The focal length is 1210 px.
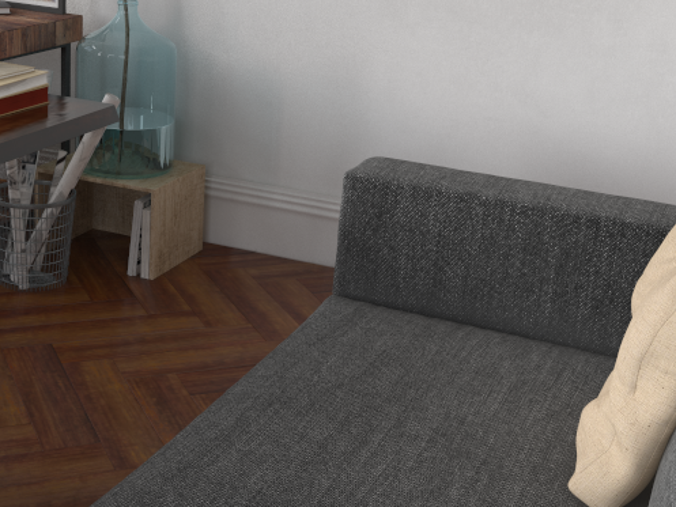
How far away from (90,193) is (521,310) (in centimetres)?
197

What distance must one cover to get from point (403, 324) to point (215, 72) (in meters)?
1.70

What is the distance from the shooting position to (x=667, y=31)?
135 inches

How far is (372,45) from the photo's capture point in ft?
12.4

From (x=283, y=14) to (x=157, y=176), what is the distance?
659mm

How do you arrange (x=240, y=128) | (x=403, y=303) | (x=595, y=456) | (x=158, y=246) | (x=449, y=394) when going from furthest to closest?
1. (x=240, y=128)
2. (x=158, y=246)
3. (x=403, y=303)
4. (x=449, y=394)
5. (x=595, y=456)

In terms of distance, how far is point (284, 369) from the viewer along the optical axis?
234 centimetres

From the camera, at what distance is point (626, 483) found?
188 centimetres

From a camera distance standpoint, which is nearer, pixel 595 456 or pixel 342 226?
pixel 595 456

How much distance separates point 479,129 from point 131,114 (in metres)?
1.07

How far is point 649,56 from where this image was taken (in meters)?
3.48

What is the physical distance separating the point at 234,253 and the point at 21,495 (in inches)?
64.3

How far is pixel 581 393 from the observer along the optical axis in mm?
2318

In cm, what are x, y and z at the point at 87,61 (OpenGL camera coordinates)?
(-77, 59, -366)

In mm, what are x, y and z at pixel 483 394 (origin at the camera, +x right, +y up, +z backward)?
(272, -264, -2272)

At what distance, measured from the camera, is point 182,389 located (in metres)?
3.07

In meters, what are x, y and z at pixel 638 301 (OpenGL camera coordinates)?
(0.52, -0.08, -2.12)

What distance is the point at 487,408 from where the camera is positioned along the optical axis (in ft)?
7.29

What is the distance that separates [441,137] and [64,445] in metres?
1.60

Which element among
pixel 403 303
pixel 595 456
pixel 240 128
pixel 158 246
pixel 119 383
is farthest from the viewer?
pixel 240 128

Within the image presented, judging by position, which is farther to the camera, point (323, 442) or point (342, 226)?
point (342, 226)

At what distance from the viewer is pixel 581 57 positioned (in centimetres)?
355

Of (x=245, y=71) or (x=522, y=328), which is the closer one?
(x=522, y=328)
